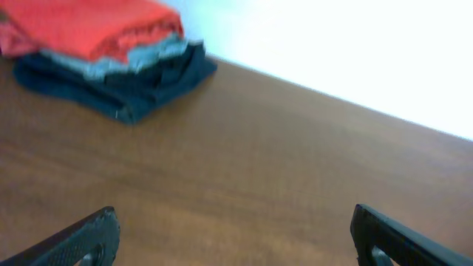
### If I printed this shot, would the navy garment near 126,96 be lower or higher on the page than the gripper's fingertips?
The navy garment near 126,96 is higher in the shot.

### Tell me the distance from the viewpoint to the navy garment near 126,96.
Around 313 mm.

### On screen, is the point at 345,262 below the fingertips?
Yes.

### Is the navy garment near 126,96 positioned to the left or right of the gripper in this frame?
From what I can see, left.

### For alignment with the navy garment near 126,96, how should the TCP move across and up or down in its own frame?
You'd move 145 mm to the left and 22 mm down.

